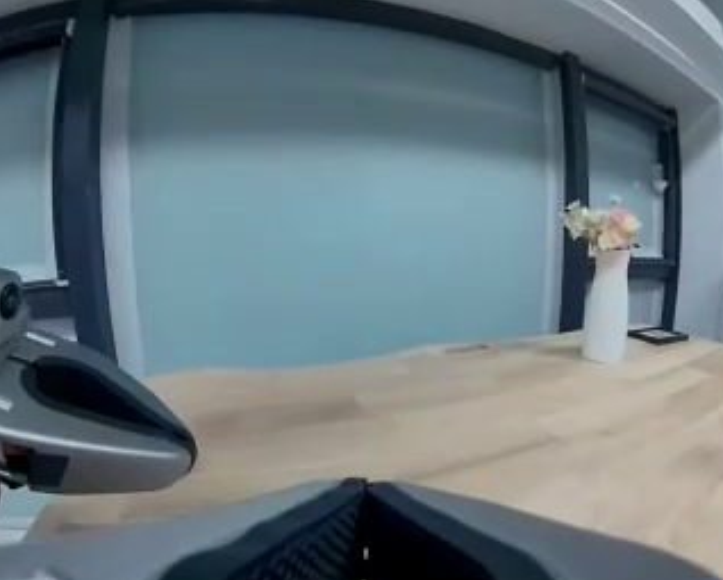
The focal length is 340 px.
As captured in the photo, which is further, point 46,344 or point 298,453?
point 298,453

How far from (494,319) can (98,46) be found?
159.6 centimetres

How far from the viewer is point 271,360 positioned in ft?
3.477

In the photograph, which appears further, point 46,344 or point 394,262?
point 394,262

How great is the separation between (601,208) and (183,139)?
5.660 feet

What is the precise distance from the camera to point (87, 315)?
31.34 inches

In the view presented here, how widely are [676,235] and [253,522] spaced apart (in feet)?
7.760

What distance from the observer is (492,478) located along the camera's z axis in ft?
1.047

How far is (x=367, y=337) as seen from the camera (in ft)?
3.741

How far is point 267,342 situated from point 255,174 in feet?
1.690

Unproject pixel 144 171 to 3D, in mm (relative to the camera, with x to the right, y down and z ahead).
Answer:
(-632, -354, 893)

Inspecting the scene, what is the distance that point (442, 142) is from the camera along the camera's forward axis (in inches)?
45.11

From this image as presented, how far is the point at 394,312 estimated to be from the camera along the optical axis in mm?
1159

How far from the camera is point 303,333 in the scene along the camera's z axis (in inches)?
42.40

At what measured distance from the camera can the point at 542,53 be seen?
3.833 ft

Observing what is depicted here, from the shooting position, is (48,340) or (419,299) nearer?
(48,340)

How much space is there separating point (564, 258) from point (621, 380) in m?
0.886

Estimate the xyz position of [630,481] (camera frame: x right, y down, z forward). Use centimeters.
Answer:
(28.9, 19.9, 28.0)

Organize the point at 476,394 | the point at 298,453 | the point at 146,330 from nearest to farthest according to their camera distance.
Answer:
the point at 298,453 → the point at 476,394 → the point at 146,330

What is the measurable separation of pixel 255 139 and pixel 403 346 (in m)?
0.825

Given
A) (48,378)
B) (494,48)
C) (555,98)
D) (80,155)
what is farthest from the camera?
(555,98)

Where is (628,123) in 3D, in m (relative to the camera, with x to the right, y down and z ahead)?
(1.373, -0.880, 1.443)

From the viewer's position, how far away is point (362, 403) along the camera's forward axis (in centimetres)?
51.8
